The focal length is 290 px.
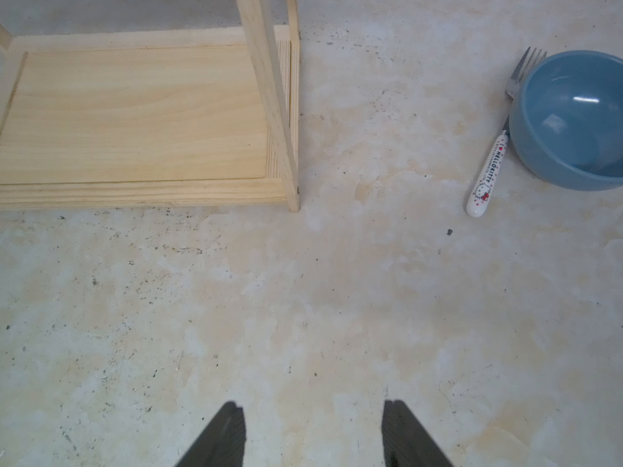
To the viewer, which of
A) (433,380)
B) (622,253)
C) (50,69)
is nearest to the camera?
(433,380)

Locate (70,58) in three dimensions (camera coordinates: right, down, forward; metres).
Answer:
(-0.249, -0.168, 0.306)

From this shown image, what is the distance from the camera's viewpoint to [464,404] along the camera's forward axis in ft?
0.689

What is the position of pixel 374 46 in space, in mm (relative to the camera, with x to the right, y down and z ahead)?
(68, -186, 314)

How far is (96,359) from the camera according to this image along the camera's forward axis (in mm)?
234

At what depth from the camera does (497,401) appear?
210 millimetres

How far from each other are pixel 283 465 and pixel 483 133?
1.032 feet

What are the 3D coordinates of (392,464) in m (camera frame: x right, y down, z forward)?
(0.023, 0.062, 0.081)

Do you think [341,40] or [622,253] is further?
[341,40]

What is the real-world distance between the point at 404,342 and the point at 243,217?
16.9cm

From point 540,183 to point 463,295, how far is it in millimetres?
123

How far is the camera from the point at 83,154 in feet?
0.881

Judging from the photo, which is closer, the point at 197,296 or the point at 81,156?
the point at 197,296

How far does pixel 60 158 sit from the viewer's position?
0.268 m

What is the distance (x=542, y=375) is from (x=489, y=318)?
0.051 meters

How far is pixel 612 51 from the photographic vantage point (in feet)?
0.972

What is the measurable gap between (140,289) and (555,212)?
0.365m

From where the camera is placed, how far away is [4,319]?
0.812 ft

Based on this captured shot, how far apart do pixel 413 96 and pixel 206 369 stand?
0.990 feet

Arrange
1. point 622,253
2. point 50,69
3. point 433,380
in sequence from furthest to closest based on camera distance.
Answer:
point 50,69 → point 622,253 → point 433,380

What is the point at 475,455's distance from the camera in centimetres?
20.0

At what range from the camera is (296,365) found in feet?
0.736

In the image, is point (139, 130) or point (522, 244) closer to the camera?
point (522, 244)
